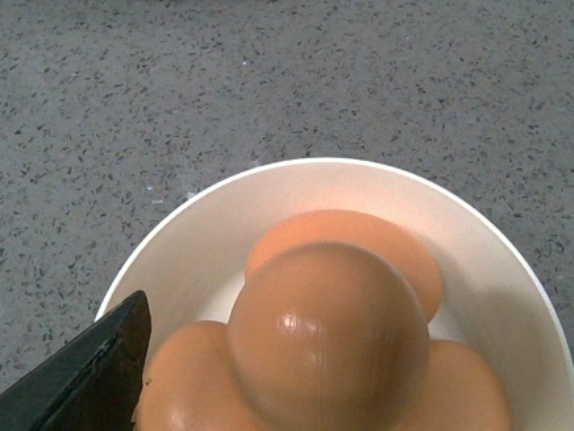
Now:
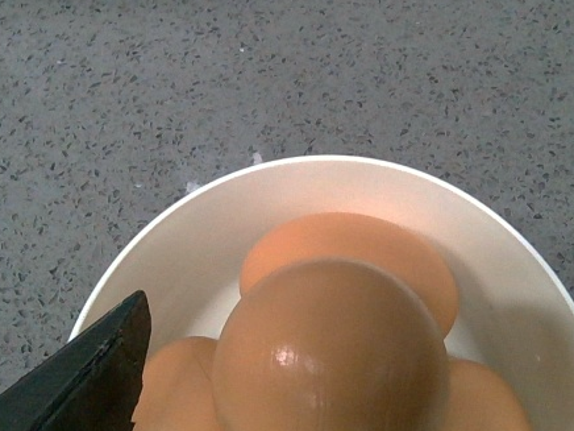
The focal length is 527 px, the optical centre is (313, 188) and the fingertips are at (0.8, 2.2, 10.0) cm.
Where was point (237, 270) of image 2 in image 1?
[242, 263]
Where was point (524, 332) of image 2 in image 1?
[501, 316]
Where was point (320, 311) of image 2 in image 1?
[319, 283]
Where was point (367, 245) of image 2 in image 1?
[360, 236]
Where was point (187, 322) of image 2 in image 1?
[197, 309]
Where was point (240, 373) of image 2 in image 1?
[250, 337]
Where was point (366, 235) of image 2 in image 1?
[359, 228]
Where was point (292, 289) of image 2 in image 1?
[294, 266]
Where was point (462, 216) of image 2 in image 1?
[447, 214]
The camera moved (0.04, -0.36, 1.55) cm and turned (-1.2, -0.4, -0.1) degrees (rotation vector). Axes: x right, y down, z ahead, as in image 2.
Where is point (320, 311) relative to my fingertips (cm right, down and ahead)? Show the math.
Match in image 1: (319, 283)
Lens distortion: small
With the camera's turn undone = (319, 283) rotated by (1.2, 0.4, 0.1) degrees = (322, 272)
Shift in y = 272 - 311 = -39 px
Pixels from centre = 272 - 188 = 84 px
Depth = (focal length × move down - pixels from centre × move ahead) / shift = (527 × (-0.36) - 84 × 1.55) / (-39) = (-189.72 - 130.2) / (-39) = -319.92 / (-39) = 8.2 cm
Right of the camera = (x - centre x) × depth / focal length = (320 - 313) × 8.2 / 527 = 0.1 cm
Down from the camera = (y - centre y) × depth / focal length = (311 - 188) × 8.2 / 527 = 1.9 cm
From the fingertips = (right, down, depth) - fingertips = (0.1, 1.9, 8.2) - (0.8, 2.2, 10.0) = (-0.7, -0.3, -1.8) cm
Between the fingers? maybe
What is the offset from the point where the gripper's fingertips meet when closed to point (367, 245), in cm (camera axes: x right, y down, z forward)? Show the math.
Match in image 1: (360, 236)
Lens distortion: small
With the camera's turn undone = (360, 236) rotated by (1.2, 0.4, 0.1) degrees = (364, 225)
Shift in y = 225 - 245 = -20 px
Pixels from centre = 225 - 188 = 37 px
Depth = (focal length × move down - pixels from centre × move ahead) / shift = (527 × (-0.36) - 37 × 1.55) / (-20) = (-189.72 - 57.35) / (-20) = -247.07 / (-20) = 12.4 cm
Right of the camera = (x - centre x) × depth / focal length = (367 - 313) × 12.4 / 527 = 1.3 cm
Down from the camera = (y - centre y) × depth / focal length = (245 - 188) × 12.4 / 527 = 1.3 cm
From the fingertips = (right, down, depth) - fingertips = (1.3, 1.3, 12.4) - (0.8, 2.2, 10.0) = (0.5, -0.9, 2.4) cm
Between the fingers? no
